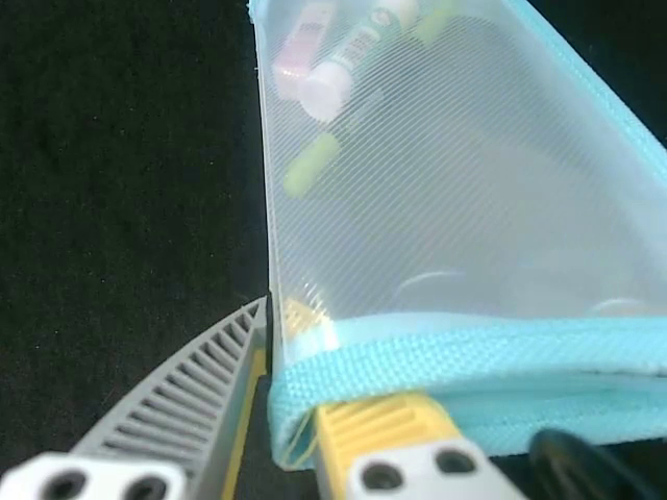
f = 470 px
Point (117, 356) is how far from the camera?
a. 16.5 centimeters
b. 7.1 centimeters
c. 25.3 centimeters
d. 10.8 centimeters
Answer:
c. 25.3 centimeters
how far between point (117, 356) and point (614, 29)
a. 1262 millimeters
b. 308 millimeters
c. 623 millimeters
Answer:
b. 308 millimeters
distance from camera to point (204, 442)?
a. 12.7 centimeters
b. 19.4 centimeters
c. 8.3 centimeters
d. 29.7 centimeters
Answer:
c. 8.3 centimeters
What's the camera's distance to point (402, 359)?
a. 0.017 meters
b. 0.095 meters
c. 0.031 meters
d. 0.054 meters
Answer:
b. 0.095 meters
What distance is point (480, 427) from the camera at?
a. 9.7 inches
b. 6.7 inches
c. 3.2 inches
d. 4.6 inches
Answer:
d. 4.6 inches
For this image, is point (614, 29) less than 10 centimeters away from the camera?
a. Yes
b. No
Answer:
b. No
